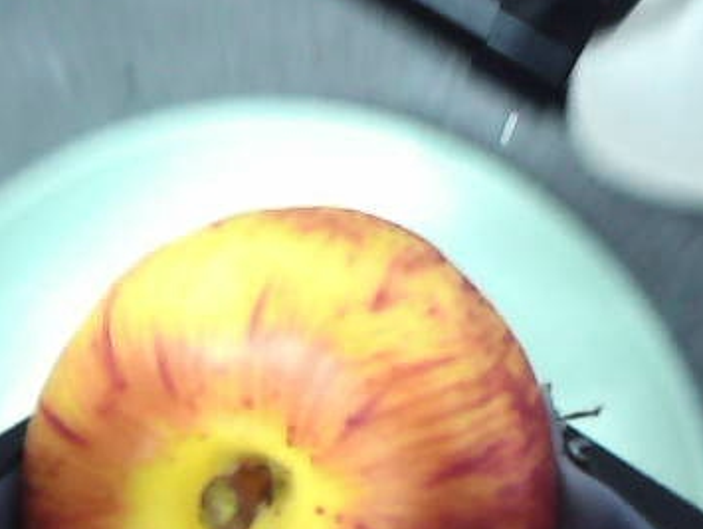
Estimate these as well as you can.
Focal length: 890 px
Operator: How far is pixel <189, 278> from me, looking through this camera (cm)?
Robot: 10.2 centimetres
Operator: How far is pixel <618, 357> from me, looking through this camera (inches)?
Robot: 8.5 inches
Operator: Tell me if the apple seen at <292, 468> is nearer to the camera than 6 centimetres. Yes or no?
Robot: no
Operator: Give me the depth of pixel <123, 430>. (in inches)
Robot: 3.8 inches
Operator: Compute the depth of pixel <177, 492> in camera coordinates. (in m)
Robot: 0.098 metres
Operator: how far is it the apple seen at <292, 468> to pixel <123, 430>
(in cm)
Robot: 1.9 centimetres
